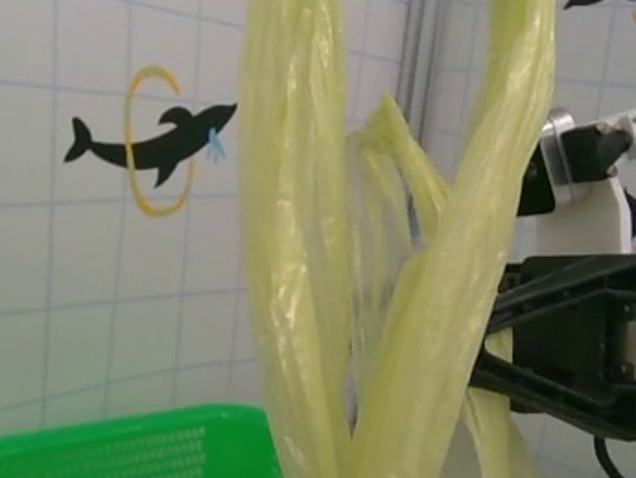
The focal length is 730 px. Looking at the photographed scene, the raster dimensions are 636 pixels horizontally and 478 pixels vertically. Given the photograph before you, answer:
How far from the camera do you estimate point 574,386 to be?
0.251 m

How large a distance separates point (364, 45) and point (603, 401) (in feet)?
2.069

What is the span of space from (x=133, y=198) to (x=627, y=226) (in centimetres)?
44.7

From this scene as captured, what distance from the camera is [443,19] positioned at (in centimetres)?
85.7

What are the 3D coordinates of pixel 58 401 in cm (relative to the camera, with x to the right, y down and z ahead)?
(-22.0, 13.8, 61.4)

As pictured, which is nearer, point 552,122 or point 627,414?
point 627,414

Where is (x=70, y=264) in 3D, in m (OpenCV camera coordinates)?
(-0.202, 0.022, 0.602)

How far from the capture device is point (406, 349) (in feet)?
0.246

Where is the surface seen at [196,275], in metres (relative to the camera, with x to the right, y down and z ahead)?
(-0.117, 0.036, 0.703)

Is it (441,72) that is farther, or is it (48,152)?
(441,72)

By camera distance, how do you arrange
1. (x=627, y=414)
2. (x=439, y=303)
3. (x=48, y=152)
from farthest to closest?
1. (x=48, y=152)
2. (x=627, y=414)
3. (x=439, y=303)

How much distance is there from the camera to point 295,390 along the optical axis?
0.076 meters

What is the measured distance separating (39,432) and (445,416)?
574 mm

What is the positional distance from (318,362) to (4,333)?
553mm

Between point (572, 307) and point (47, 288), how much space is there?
1.495 ft

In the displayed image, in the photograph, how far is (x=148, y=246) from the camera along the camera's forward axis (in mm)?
655

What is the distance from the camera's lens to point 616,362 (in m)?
0.246

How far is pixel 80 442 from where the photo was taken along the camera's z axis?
58.3cm

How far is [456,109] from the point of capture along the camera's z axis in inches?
33.85

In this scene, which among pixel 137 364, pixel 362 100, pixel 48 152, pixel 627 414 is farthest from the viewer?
pixel 362 100

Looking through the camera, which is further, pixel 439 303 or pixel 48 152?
pixel 48 152

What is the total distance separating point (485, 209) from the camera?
78 millimetres

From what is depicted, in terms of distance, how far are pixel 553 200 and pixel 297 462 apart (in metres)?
0.257
